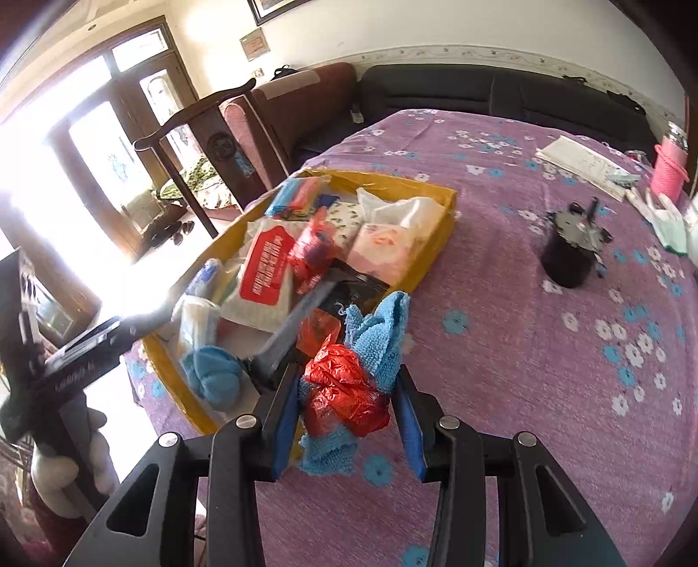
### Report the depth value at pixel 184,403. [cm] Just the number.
17.9

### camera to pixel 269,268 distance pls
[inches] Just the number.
9.6

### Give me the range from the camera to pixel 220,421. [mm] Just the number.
191

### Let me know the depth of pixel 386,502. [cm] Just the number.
13.7

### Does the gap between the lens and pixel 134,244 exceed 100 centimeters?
yep

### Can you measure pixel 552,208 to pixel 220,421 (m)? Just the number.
0.438

